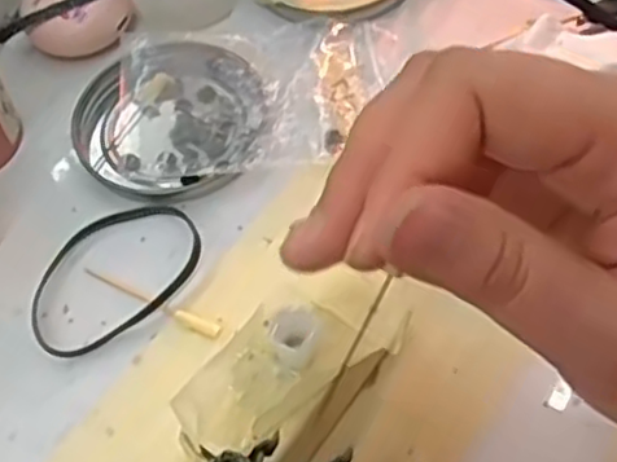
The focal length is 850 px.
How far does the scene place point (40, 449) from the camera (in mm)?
282

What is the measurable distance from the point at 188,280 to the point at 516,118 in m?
0.174

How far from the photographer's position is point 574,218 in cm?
17.5

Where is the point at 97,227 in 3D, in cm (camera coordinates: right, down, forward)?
(-8.2, -0.2, 32.8)

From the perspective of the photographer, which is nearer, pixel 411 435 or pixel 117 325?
pixel 411 435

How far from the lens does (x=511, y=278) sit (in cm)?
16.5

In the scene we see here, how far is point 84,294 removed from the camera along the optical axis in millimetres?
313

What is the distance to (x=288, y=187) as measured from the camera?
12.69 inches

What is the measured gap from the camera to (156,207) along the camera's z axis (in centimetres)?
32.8

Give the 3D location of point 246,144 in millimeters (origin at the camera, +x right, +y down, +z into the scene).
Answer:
(-25, -35, 339)

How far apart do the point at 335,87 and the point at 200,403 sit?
0.154 m

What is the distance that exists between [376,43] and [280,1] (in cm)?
5.3

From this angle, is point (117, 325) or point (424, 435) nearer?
point (424, 435)

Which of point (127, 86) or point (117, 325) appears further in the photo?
point (127, 86)

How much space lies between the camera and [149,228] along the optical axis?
12.80 inches

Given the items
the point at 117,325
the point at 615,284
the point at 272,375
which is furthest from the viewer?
the point at 117,325

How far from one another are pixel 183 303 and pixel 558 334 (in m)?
0.166

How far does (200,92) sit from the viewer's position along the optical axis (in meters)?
0.360

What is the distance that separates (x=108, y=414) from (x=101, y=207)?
8.5cm

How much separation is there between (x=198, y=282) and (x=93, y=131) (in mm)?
91

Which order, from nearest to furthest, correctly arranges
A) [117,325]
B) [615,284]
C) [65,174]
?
[615,284]
[117,325]
[65,174]

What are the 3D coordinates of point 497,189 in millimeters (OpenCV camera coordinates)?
(39, -9, 177)

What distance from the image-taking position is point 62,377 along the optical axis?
0.295m
